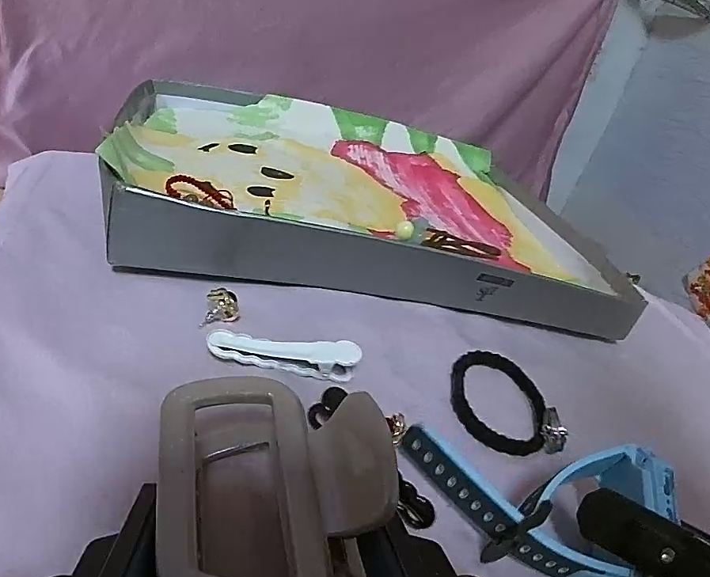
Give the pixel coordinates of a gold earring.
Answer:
(222,305)

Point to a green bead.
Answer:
(404, 229)

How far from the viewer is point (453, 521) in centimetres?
15.2

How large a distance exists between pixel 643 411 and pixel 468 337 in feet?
0.48

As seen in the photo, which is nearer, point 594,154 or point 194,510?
point 194,510

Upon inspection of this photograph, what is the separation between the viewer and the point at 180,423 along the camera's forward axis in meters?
0.10

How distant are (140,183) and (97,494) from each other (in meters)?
0.17

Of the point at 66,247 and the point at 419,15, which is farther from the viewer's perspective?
the point at 419,15

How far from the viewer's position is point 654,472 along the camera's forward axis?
0.15 m

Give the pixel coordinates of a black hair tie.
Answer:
[502, 404]

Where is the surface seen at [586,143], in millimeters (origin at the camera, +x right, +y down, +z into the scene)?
(735, -473, 1368)

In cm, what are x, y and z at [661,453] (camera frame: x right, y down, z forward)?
(19.6, 8.9, 24.7)

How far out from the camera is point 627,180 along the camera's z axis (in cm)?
128.2

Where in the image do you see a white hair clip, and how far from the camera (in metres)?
(284, 352), 0.177 metres

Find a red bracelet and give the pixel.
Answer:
(193, 190)

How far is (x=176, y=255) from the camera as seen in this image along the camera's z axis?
19.0 cm

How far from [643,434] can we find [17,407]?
0.32m

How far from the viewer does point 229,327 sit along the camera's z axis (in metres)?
0.19

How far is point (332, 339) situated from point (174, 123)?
9.56 inches

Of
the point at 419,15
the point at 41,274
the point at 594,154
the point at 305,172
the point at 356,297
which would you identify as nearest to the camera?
the point at 41,274

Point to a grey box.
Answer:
(351, 273)

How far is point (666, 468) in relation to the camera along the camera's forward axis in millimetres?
148

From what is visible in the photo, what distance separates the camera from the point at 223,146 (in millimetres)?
344
